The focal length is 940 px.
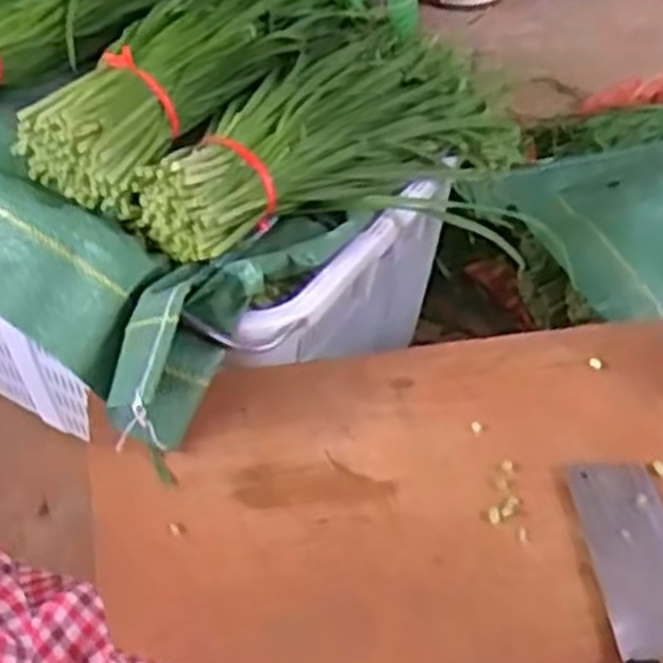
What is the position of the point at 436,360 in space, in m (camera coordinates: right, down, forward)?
(0.094, 0.026, 0.836)

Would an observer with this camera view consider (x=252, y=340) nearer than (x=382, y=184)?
Yes

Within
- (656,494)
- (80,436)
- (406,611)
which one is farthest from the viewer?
(80,436)

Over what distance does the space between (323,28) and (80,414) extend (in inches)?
19.41

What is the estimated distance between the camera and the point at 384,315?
1000 mm

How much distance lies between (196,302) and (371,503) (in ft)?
0.725

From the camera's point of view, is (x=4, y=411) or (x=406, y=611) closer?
(x=406, y=611)

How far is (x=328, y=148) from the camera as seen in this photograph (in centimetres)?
84.7

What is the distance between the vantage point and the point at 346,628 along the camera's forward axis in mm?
645

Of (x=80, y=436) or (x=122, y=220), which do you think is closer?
(x=122, y=220)

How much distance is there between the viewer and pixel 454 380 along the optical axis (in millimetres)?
824

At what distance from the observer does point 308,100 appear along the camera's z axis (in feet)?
2.847

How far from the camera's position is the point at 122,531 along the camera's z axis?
0.708 metres

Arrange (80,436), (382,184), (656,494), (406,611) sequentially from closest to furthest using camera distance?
(406,611)
(656,494)
(382,184)
(80,436)

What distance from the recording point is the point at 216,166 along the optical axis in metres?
0.771

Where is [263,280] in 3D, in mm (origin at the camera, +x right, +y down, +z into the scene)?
(-58, -43, 793)

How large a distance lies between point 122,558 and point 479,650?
10.56 inches

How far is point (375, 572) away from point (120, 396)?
0.740 feet

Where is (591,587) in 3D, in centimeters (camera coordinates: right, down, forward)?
(19.0, 18.7, 68.1)

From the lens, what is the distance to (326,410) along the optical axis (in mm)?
792

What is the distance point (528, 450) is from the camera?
78.1 cm

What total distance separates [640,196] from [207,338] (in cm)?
63.3

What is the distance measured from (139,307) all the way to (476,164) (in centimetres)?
39.0
